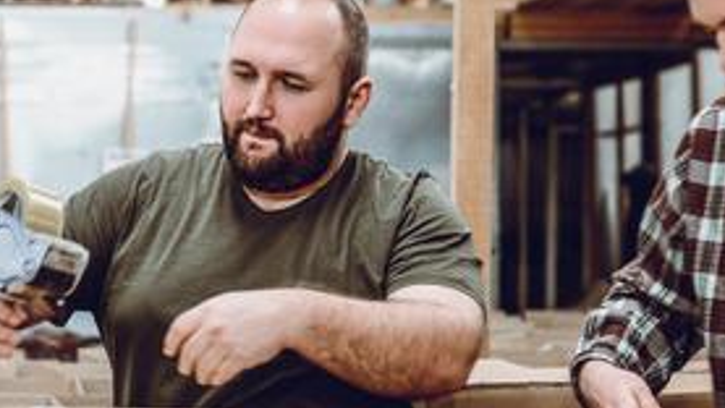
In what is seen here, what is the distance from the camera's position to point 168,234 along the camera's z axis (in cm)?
182

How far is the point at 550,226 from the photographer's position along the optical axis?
9304mm

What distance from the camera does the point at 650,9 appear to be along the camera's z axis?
6.77 m

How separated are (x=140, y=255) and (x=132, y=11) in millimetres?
6196

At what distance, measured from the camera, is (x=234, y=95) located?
181 cm

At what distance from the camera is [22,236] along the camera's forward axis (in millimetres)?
1383

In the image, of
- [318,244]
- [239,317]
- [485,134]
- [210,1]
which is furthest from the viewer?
[210,1]

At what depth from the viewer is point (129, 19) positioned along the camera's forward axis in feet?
25.5

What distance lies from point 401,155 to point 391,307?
6143 mm

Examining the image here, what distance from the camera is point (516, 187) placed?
10989 millimetres

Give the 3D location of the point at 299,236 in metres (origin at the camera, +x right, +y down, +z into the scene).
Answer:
(-0.09, 0.05, 1.77)

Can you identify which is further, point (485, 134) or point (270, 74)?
point (485, 134)

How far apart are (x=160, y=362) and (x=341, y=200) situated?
35 centimetres

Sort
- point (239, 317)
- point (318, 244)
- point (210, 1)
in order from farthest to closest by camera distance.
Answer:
point (210, 1) > point (318, 244) > point (239, 317)

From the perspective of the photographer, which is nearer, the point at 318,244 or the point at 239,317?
the point at 239,317

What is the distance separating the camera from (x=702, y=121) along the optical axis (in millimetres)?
1889

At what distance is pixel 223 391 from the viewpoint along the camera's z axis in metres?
1.60

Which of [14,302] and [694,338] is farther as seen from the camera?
[694,338]

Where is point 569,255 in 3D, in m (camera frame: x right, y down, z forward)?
(1.95, 0.49, 11.90)

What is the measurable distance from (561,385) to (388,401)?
0.39 meters

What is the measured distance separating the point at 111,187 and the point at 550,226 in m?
7.60

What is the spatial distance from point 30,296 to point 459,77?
1.96 m

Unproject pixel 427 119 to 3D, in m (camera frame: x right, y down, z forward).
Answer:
(0.39, -0.51, 7.71)
